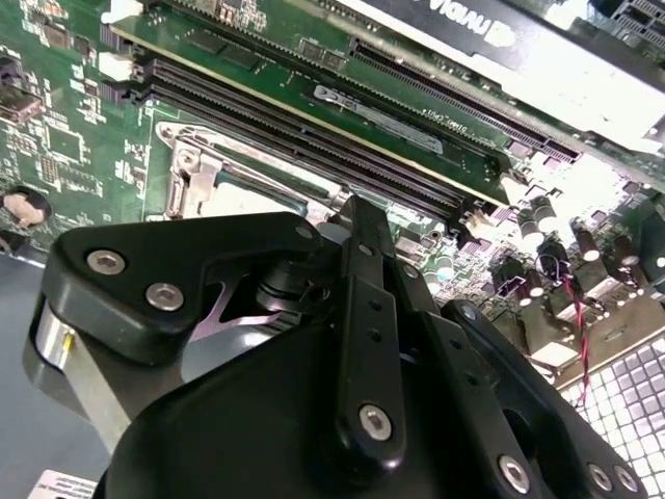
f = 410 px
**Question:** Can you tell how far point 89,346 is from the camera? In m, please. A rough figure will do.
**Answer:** The camera is 0.07 meters from point 89,346.

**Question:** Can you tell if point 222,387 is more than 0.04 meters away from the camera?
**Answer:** yep

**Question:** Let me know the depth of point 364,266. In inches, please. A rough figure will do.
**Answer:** 5 inches, roughly.

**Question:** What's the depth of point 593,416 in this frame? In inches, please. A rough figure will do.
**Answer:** About 7 inches.

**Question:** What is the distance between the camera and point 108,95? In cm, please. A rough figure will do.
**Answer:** 15 centimeters.

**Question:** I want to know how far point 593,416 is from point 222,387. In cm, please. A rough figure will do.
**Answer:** Just about 18 centimeters.

